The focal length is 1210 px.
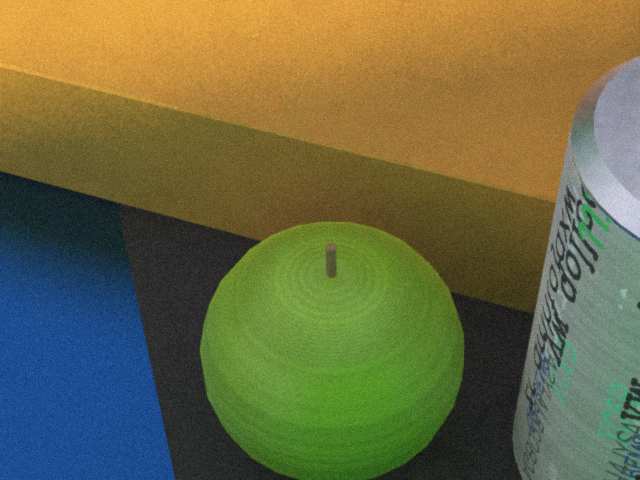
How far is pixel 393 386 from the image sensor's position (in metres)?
0.29

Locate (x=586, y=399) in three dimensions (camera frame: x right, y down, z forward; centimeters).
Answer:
(6.0, 3.6, 27.4)

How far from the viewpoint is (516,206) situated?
335 millimetres

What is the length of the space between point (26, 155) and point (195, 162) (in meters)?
0.07

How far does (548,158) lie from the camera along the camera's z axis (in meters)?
0.34

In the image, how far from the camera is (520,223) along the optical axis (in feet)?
1.11

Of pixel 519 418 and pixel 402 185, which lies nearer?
pixel 519 418

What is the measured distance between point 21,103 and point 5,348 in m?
0.08

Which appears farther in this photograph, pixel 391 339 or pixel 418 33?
pixel 418 33

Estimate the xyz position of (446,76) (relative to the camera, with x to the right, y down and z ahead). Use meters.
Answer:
(0.038, -0.049, 0.362)

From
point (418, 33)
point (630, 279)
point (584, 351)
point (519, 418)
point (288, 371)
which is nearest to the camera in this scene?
point (630, 279)

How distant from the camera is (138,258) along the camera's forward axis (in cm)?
38.4

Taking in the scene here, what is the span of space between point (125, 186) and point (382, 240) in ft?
0.38

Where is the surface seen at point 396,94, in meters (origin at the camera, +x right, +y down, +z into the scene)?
(0.023, -0.043, 0.357)

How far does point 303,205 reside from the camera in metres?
0.37

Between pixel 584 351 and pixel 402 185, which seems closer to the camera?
pixel 584 351

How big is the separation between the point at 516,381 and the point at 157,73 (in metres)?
0.14

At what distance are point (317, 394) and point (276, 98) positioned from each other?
106mm

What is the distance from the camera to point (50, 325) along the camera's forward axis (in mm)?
367

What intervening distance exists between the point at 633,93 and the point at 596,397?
6.8 centimetres

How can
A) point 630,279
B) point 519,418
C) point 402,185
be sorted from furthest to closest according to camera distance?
point 402,185 > point 519,418 > point 630,279

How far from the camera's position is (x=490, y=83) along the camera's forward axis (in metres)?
0.36

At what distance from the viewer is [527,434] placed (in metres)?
0.31
